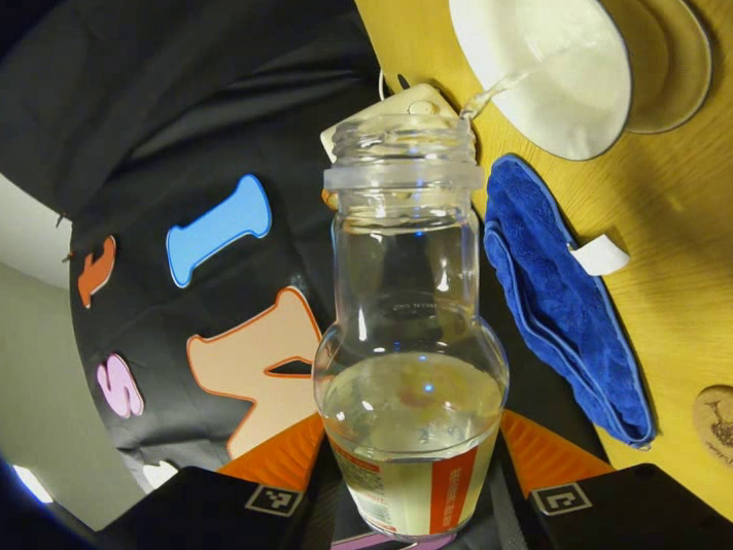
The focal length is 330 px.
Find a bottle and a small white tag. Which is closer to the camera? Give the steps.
Bottle: pixel (410, 369), depth ≈ 8.6 cm
Small white tag: pixel (602, 259), depth ≈ 20.3 cm
Depths: 8.6 < 20.3
Closer: bottle
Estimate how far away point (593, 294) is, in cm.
24.4
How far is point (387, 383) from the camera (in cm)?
8.6
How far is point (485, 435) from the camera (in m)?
0.089
